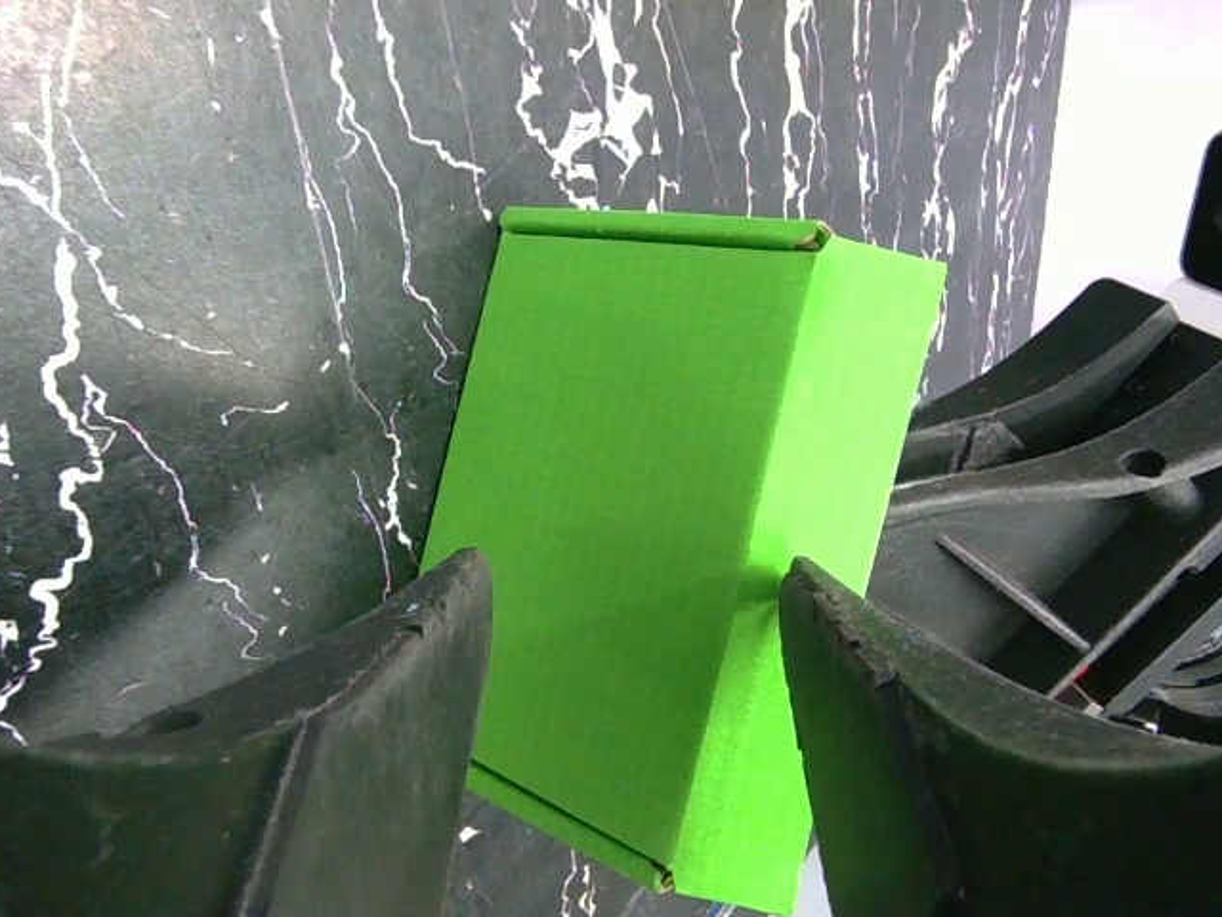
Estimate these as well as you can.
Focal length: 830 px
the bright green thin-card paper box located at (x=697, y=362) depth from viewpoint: 16 centimeters
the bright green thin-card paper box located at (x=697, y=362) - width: 10 centimeters
